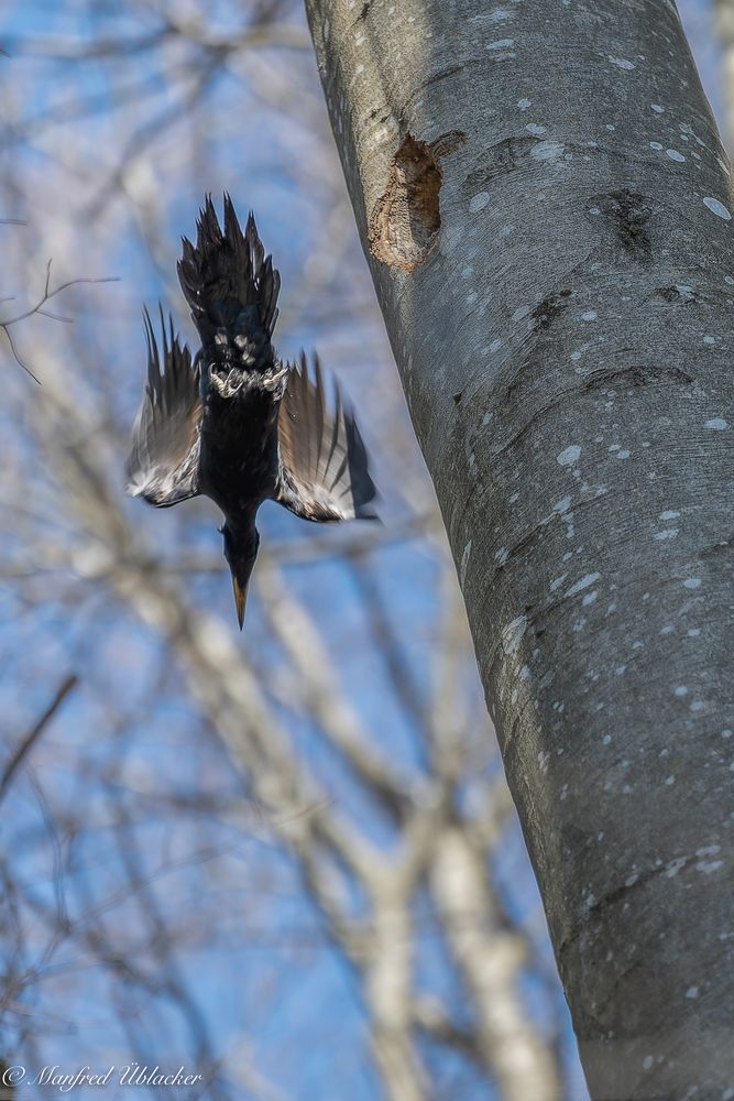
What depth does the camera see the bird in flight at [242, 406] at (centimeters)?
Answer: About 208.7 centimeters
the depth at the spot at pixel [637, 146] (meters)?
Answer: About 1.377 meters
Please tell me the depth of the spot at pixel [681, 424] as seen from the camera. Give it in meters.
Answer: About 1.280 meters
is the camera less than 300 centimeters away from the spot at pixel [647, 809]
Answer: Yep
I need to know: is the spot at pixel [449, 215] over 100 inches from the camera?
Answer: Nope
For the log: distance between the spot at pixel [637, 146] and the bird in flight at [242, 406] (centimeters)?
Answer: About 79.9 centimeters
